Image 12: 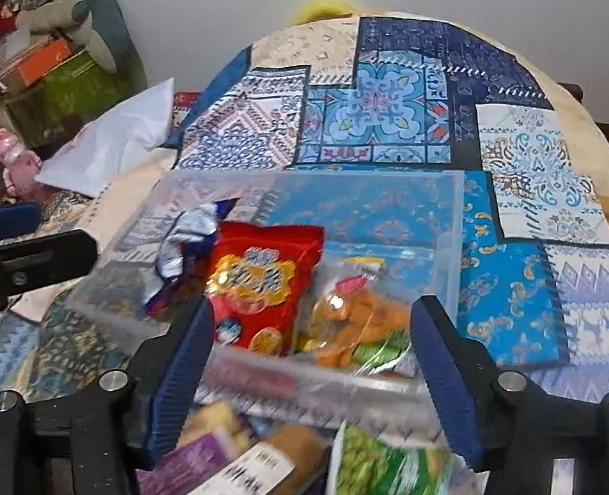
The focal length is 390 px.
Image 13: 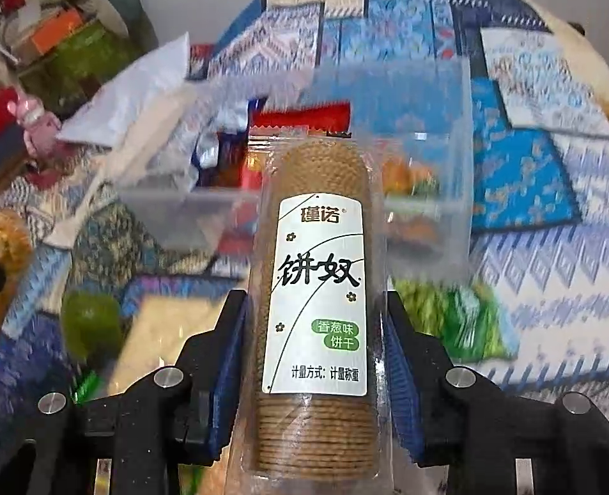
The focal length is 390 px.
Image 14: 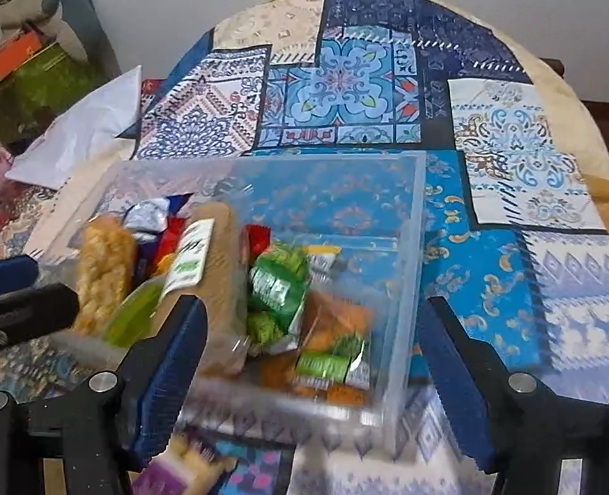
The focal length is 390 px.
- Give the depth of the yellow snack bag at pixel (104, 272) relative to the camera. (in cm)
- 21.2 cm.
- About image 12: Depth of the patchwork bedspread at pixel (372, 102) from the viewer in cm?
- 48.3 cm.
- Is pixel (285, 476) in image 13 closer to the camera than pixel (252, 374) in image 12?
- Yes.
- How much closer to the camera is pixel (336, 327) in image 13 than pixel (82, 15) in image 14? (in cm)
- 111.0 cm.
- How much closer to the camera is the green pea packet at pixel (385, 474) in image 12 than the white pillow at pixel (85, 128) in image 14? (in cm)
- 64.9 cm.
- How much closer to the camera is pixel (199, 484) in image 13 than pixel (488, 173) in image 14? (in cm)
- 13.9 cm.
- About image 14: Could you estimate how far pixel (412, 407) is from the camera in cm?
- 20.0 cm.
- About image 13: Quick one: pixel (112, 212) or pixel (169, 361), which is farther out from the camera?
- Pixel (112, 212).
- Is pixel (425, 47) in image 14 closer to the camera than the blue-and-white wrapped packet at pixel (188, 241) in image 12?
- No.
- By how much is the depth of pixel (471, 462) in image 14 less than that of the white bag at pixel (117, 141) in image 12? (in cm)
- 70.6 cm.
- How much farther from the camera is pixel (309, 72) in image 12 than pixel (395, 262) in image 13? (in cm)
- 27.5 cm.
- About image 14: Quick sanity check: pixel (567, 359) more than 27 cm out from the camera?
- No.
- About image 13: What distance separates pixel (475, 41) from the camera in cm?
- 43.1 cm.
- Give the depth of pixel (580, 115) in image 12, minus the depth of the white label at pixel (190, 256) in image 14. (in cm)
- 24.9 cm.
